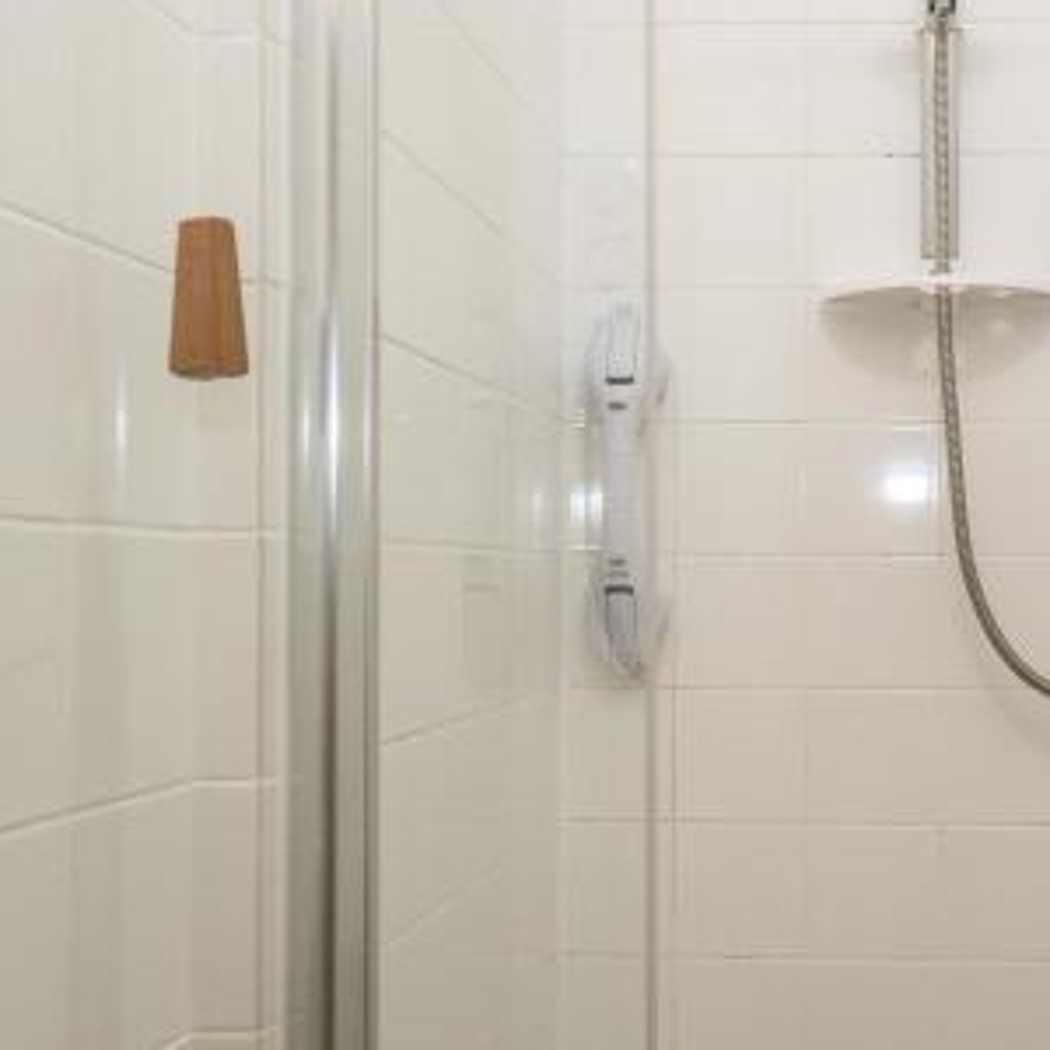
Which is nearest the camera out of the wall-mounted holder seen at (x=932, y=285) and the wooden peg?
wooden peg
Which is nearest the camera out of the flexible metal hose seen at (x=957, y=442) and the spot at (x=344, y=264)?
spot at (x=344, y=264)
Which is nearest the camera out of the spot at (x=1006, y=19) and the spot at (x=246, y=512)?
spot at (x=246, y=512)
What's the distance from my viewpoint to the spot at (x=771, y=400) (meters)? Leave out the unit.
2.69
